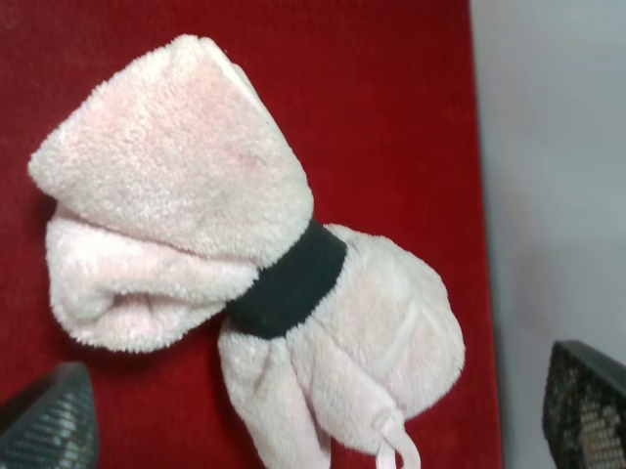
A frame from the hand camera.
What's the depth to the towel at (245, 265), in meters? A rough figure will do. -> In this image, the depth of the towel at (245, 265) is roughly 0.21 meters.
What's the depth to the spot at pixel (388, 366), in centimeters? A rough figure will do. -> From where the picture was taken, the spot at pixel (388, 366) is about 23 centimeters away.
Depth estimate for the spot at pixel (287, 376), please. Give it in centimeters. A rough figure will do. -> From where the picture was taken, the spot at pixel (287, 376) is about 24 centimeters away.
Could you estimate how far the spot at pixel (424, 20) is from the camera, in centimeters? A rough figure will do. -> The distance from the camera to the spot at pixel (424, 20) is 32 centimeters.
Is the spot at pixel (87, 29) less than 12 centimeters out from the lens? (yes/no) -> No
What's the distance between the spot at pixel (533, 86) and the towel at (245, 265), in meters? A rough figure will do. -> From the spot at pixel (533, 86) to the towel at (245, 265) it is 0.20 meters.
